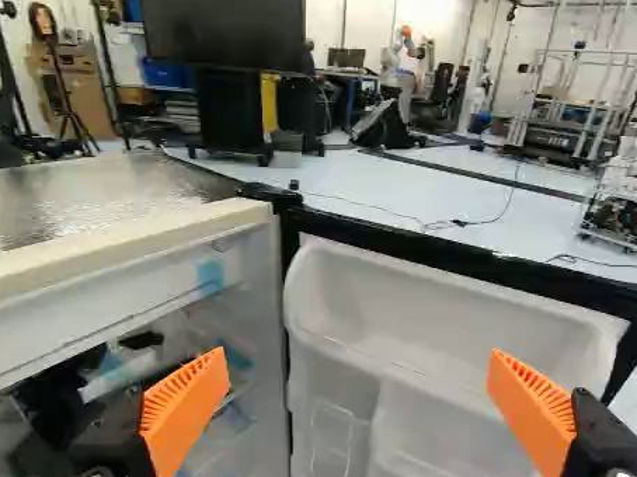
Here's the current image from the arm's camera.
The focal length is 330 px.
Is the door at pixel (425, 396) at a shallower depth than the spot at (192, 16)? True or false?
True
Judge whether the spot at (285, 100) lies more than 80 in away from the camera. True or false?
True
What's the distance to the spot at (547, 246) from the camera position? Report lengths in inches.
95.3 in
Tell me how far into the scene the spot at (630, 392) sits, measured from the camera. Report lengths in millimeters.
1131 mm
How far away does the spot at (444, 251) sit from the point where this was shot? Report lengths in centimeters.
36.4 cm
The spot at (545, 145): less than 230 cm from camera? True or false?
False
